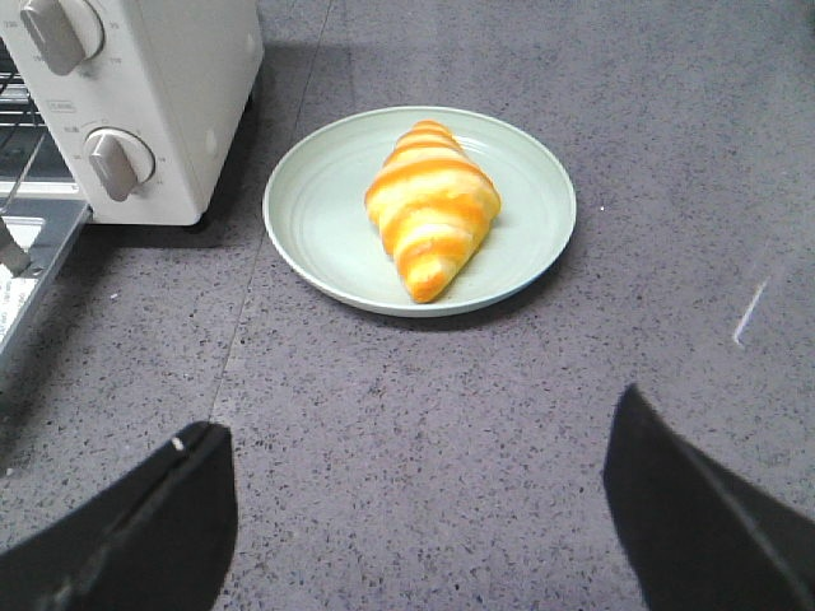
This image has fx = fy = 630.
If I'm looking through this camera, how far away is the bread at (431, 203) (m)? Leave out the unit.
0.366
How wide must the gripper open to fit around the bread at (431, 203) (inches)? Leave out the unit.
2.9
